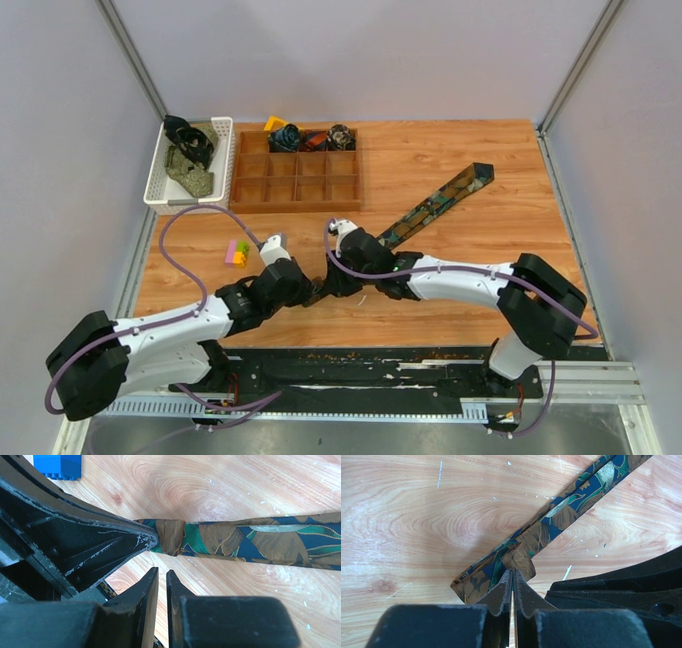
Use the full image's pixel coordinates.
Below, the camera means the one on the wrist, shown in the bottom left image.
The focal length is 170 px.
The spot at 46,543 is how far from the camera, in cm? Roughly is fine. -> 10 cm
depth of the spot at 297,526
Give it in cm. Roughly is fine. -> 14 cm
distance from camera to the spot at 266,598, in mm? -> 34 mm
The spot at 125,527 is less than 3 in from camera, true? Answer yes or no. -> No
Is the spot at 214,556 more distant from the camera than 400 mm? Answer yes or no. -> No
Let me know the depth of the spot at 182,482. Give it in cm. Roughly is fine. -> 19 cm
